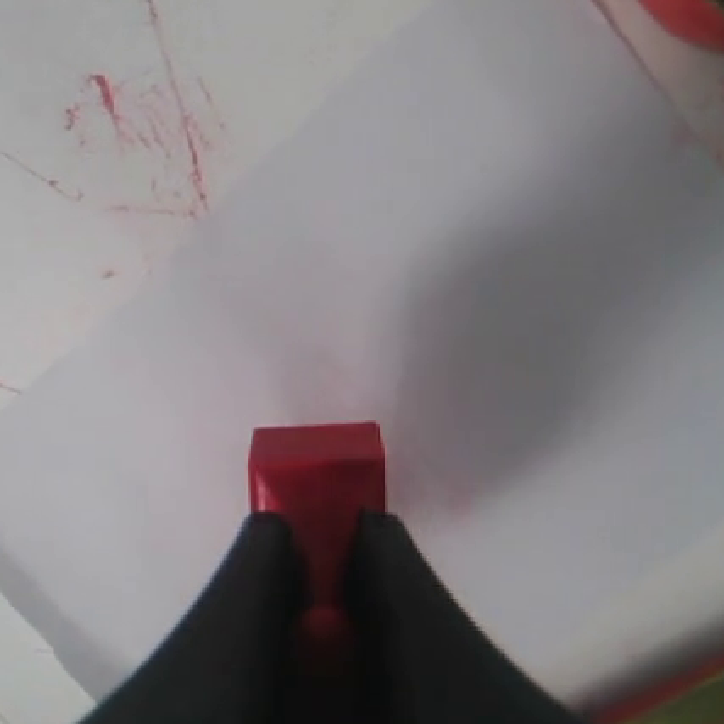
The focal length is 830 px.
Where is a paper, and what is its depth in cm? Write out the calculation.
Location: (490, 258)
Edge pixels: (220, 209), (561, 645)
Span in the image = sqrt((561 - 220)^2 + (645 - 209)^2) = 554 px
Physical span: about 10.7 cm
Distance from the camera = focal length * physical span / span in the image = 830 * 10.7 / 554 = 16.0 cm
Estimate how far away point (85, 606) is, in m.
0.17
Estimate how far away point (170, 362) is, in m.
0.16
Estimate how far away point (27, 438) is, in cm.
16.1
